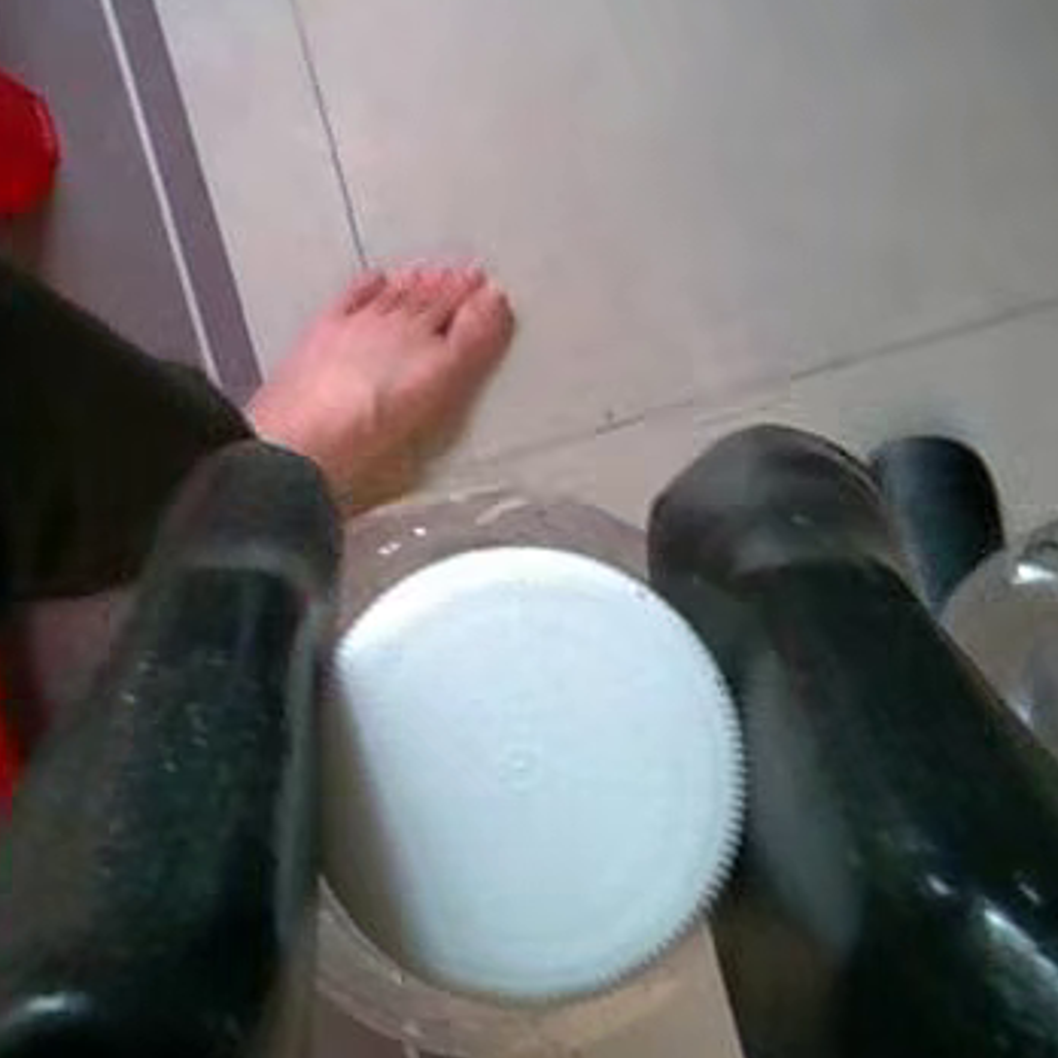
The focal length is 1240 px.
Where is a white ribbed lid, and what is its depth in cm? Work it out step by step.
Pixel: (533, 773)
Endpoints: (533, 548), (533, 1001)
Span in the image = 1001 - 548 = 453 px
Actual span ~ 2.7 cm
Distance = focal length * actual span / span in the image = 1240 * 2.7 / 453 = 7.4 cm
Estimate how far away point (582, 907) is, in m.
0.073
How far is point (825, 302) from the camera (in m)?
0.614
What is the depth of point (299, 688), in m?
0.071
